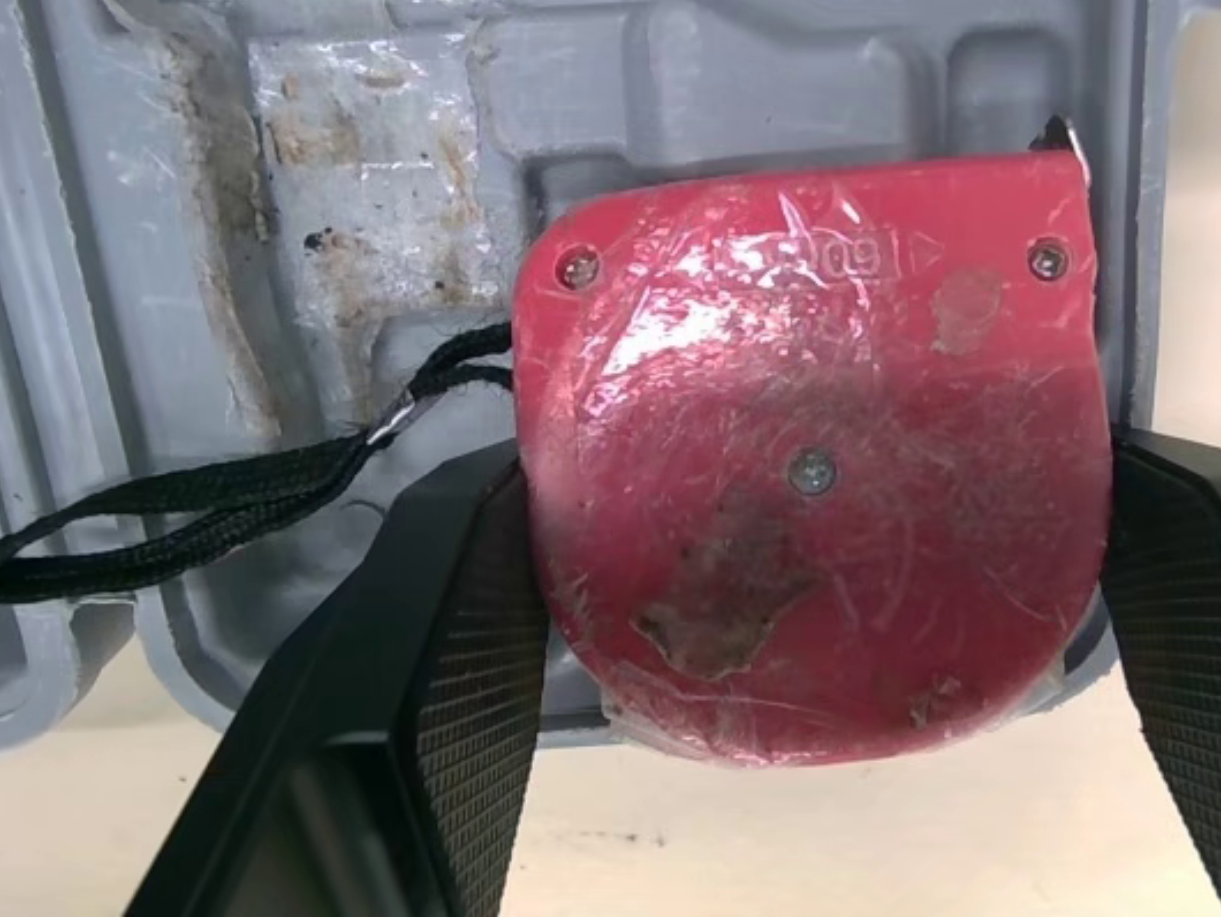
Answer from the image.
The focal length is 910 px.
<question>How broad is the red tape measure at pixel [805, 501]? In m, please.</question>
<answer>0.056 metres</answer>
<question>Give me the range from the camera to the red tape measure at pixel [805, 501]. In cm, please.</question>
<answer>8.6 centimetres</answer>
